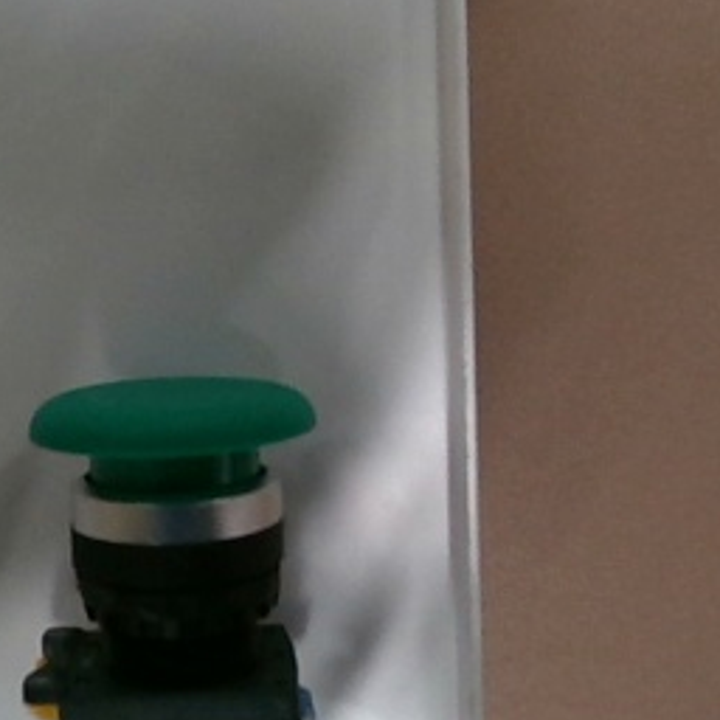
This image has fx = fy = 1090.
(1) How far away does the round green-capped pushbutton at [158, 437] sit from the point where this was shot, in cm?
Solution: 14.7 cm.
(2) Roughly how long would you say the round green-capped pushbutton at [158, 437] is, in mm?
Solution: 35 mm.
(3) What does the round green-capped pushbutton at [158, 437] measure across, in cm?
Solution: 1.7 cm.
